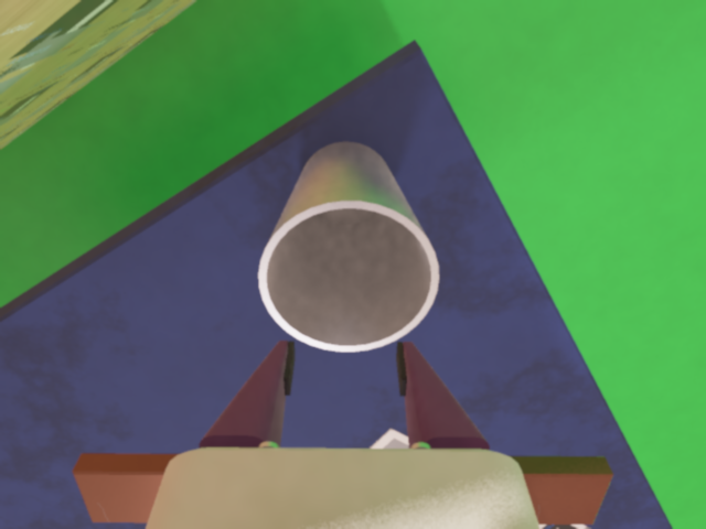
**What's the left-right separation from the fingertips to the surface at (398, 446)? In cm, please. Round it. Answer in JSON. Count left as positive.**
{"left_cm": -4}

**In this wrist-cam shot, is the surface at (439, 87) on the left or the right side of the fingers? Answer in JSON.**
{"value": "right"}

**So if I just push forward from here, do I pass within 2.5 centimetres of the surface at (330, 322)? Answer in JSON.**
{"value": false}

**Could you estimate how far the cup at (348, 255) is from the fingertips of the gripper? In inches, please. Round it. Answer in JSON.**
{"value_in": 5}

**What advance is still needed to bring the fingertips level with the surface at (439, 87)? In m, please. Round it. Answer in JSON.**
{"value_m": 0.15}

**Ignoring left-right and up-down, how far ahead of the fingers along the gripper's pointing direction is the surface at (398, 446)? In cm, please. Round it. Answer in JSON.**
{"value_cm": 14}

